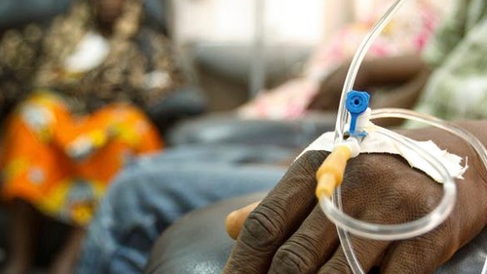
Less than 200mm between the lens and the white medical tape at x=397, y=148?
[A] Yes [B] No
[B] No
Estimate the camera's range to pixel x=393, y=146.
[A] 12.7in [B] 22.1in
[A] 12.7in
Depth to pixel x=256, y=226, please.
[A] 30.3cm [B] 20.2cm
[A] 30.3cm
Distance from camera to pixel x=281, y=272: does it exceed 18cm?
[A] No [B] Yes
[B] Yes
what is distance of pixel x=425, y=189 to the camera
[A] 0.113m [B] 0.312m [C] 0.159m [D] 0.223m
[B] 0.312m
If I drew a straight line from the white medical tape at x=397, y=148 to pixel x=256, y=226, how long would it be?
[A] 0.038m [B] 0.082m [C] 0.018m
[B] 0.082m
